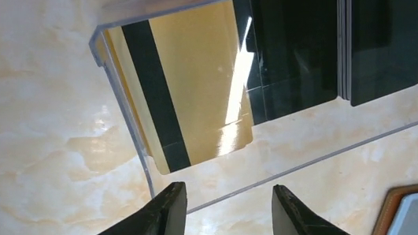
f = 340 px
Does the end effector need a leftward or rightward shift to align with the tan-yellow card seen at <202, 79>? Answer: left
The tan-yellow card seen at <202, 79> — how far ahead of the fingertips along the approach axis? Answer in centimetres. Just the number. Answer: 6.1
